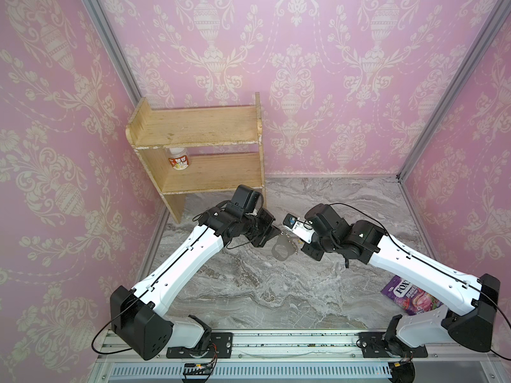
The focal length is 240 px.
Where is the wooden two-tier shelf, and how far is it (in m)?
(205, 149), 1.157 m
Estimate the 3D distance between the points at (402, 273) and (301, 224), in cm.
25.7
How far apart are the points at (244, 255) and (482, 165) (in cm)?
90.4
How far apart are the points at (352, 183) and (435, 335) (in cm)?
78.2
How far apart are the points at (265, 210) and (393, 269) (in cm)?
35.5
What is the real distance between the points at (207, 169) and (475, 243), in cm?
101.9
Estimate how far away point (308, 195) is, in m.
1.160
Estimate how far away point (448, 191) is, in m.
0.949
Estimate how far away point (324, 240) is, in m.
0.590
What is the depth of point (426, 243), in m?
1.028
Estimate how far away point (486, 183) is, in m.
0.781
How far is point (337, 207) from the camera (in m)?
1.109
